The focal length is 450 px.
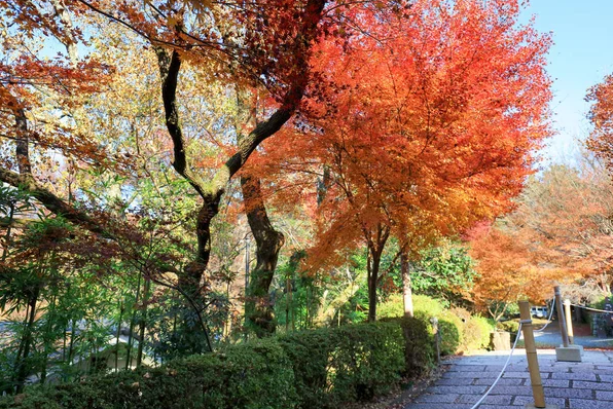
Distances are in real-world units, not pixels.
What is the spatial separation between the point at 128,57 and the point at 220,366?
8254 millimetres

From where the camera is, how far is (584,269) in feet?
54.9

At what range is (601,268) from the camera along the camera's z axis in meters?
17.0

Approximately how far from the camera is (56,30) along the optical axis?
4.33m

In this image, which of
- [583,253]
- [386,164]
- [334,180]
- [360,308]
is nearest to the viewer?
[386,164]

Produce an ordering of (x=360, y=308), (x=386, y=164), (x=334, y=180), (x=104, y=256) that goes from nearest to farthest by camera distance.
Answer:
(x=104, y=256)
(x=386, y=164)
(x=334, y=180)
(x=360, y=308)

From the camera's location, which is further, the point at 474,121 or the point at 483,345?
the point at 483,345

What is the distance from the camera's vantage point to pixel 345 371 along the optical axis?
5262 mm

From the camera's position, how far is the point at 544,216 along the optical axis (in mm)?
19344

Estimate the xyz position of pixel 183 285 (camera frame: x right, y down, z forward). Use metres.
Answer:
(-1.30, 0.85, 4.77)

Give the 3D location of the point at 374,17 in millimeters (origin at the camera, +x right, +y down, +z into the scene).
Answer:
(1289, -3517, 8508)

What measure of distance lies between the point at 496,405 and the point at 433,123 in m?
3.84

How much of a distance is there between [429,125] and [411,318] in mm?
3365

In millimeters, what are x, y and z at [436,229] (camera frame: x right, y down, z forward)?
(2009, 389, 6973)

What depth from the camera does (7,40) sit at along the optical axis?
23.1 ft

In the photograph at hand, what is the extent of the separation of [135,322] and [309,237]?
10.3m

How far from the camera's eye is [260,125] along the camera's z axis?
6480 mm

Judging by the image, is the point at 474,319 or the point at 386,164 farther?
the point at 474,319

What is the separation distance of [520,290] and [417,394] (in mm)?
10393

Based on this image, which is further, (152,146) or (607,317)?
(607,317)

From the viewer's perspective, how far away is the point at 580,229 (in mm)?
17203

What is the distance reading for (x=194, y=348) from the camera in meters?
4.56

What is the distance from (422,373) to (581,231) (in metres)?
13.1
